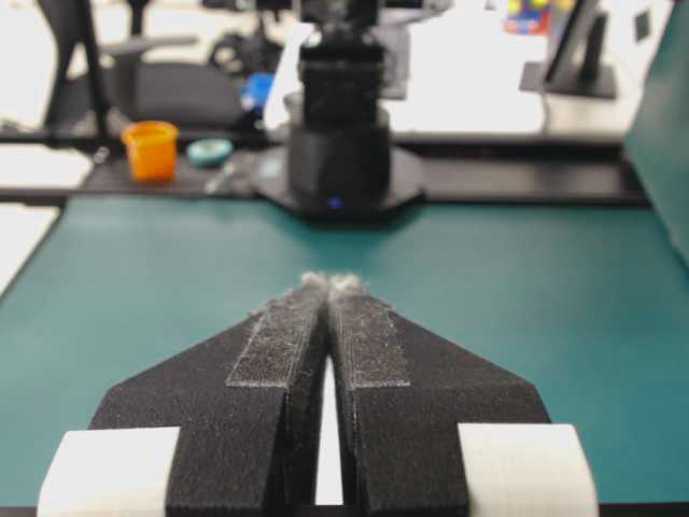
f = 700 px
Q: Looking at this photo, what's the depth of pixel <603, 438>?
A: The camera is 20.2 inches from pixel <603, 438>.
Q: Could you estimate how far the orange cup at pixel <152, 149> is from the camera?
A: I'd estimate 32.8 inches.
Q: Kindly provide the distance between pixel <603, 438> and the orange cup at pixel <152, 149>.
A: Best guess: 23.2 inches.
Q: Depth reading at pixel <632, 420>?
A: Around 20.9 inches.
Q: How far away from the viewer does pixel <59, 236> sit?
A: Roughly 29.3 inches.
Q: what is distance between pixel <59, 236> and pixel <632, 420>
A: Somewhere around 22.9 inches.
